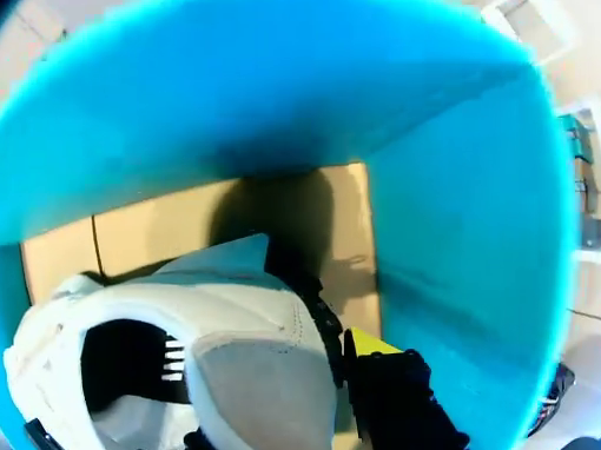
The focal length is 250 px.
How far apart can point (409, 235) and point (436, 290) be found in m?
0.03

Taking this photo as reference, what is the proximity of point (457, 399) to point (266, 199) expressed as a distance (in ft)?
0.53

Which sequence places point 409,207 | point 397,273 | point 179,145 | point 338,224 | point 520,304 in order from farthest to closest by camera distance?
point 338,224 → point 397,273 → point 409,207 → point 179,145 → point 520,304

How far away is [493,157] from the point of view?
0.06m

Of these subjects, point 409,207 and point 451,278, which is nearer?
point 451,278

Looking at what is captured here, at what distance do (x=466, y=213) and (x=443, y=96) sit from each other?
4.3cm

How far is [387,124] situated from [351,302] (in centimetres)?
12.3

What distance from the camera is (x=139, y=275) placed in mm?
150

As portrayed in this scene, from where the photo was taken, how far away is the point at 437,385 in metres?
0.10

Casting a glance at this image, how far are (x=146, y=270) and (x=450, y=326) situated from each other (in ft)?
0.62

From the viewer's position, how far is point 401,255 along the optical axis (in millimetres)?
130

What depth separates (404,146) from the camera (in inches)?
4.30

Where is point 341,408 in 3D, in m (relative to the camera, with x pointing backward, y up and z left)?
(-0.167, -0.155, -0.030)

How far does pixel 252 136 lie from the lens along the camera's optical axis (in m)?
0.09

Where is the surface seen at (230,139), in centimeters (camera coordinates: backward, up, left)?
(-8.9, 3.3, 2.7)

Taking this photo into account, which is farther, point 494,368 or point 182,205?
point 182,205

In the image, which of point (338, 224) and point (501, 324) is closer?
point (501, 324)

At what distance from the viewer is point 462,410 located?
7.4 cm

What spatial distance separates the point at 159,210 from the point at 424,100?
0.539 feet

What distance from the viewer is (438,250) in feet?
0.31

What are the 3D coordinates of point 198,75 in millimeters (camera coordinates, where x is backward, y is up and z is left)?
(-47, 35, 25)

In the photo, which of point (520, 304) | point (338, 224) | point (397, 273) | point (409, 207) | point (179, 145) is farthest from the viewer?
point (338, 224)

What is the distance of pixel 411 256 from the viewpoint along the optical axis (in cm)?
11.9
